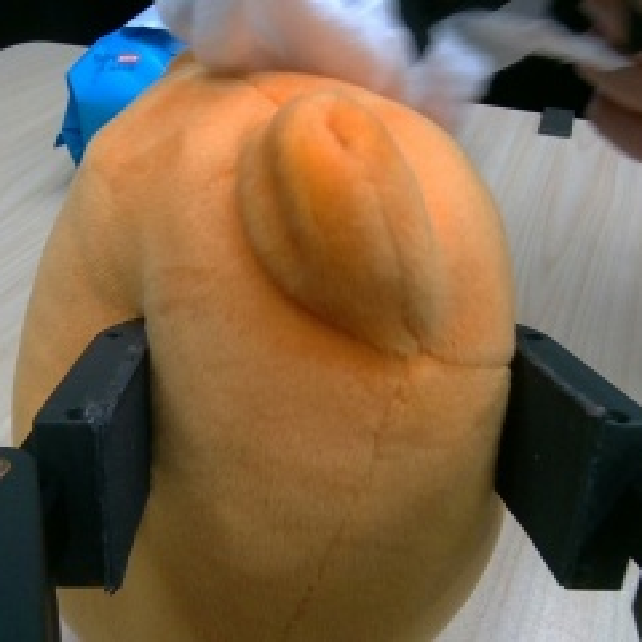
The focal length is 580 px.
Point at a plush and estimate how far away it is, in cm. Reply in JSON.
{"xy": [279, 220], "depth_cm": 7.4}
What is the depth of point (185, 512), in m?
0.081
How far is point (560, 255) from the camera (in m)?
0.283
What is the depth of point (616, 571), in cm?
7.3
